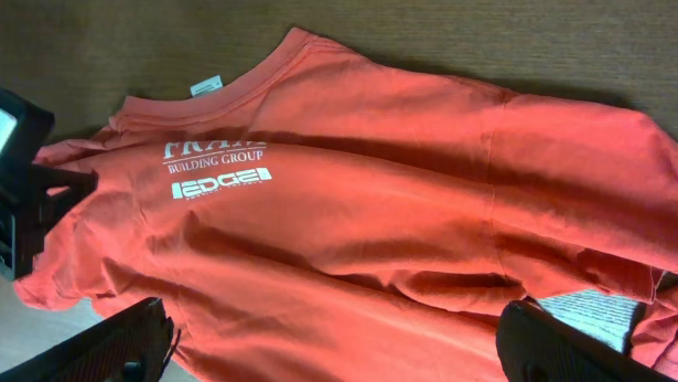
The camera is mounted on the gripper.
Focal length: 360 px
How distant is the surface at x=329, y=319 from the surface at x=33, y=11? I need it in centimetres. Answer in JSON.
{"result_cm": 42.5}
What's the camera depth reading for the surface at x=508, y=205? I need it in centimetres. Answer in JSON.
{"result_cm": 27.5}
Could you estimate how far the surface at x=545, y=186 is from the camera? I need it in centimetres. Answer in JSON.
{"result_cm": 26.7}
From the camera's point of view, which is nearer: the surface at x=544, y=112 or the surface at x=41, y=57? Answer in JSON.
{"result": "surface at x=544, y=112"}
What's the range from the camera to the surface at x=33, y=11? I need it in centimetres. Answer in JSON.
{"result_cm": 35.1}
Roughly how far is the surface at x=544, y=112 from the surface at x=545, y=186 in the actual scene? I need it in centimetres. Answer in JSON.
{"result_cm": 5.4}
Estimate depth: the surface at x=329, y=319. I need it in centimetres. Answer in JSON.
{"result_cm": 33.8}
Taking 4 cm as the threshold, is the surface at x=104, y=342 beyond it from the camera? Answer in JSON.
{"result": true}
